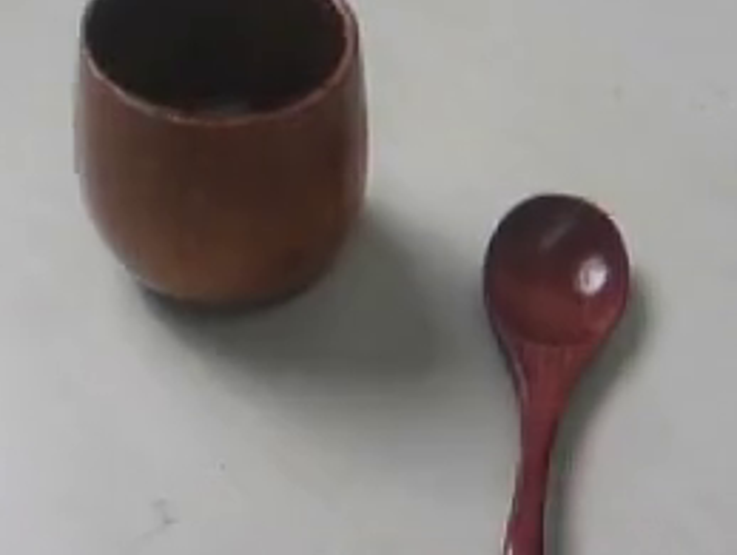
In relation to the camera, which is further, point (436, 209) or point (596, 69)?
point (596, 69)

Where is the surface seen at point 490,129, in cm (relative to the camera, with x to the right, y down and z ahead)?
(3.8, -4.6, 43.5)

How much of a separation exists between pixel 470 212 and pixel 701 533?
0.390 ft

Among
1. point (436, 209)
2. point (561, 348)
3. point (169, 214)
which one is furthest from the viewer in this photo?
point (436, 209)

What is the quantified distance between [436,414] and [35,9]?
0.196 meters

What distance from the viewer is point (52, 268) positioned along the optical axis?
1.265 feet

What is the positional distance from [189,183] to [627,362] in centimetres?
13.2

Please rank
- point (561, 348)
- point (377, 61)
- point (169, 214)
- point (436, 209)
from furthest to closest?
1. point (377, 61)
2. point (436, 209)
3. point (561, 348)
4. point (169, 214)

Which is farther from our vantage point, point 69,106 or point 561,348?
point 69,106

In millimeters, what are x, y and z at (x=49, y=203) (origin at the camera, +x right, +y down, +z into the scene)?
(-90, -21, 401)

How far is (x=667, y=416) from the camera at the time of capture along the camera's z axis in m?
0.368

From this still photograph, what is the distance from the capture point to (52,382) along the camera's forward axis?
1.186 ft

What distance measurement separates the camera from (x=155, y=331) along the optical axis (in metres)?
0.374

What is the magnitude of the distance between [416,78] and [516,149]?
1.67 inches

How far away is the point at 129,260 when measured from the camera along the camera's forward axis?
1.163 ft

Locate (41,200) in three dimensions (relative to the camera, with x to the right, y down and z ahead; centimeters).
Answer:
(-9.2, -2.2, 40.2)

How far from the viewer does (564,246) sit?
387 mm

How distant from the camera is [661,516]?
347mm

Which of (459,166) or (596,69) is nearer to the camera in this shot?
(459,166)

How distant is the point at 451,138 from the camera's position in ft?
1.417

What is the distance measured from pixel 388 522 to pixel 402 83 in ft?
0.526

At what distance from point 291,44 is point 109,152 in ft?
0.199

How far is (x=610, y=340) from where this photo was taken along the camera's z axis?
1.260 feet
